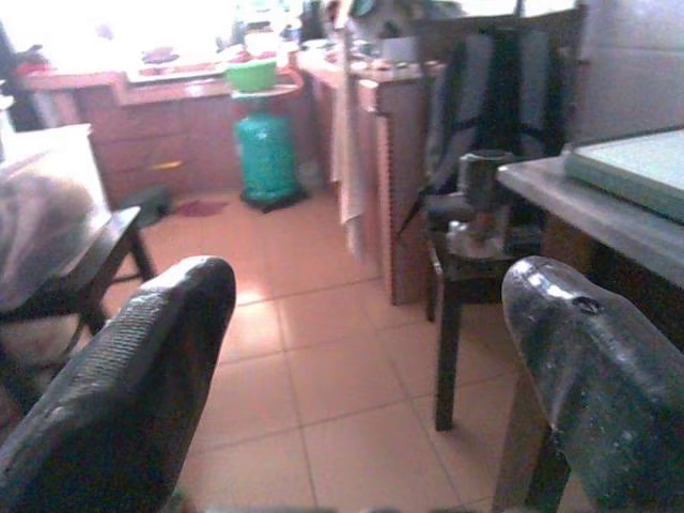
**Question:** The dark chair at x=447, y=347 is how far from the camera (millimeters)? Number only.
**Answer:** 859

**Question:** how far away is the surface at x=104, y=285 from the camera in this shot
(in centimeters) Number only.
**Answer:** 91.1

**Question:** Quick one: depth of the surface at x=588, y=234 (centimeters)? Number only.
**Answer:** 32.3

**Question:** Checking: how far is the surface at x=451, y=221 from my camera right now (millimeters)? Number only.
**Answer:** 835

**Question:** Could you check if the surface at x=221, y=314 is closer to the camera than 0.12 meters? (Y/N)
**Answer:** Y

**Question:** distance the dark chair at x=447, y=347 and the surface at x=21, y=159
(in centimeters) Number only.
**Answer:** 88.3

